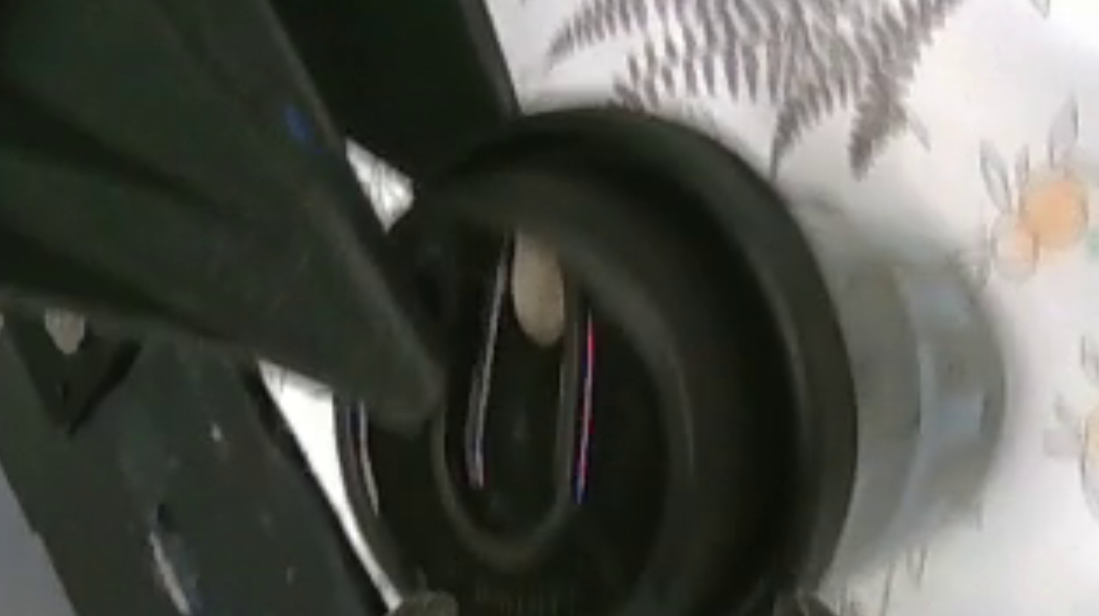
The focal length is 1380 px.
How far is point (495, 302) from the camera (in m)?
0.187
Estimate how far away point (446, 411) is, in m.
0.195
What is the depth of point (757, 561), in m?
0.178
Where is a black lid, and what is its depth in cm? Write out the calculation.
Pixel: (628, 477)
Opposite edges: (442, 363), (852, 482)
Size in pixels = sqrt((852 - 442)^2 + (482 - 363)^2) = 427 px
Actual size ≈ 6.0 cm
Distance = focal length * actual size / size in pixels = 1380 * 6.0 / 427 = 19.4 cm
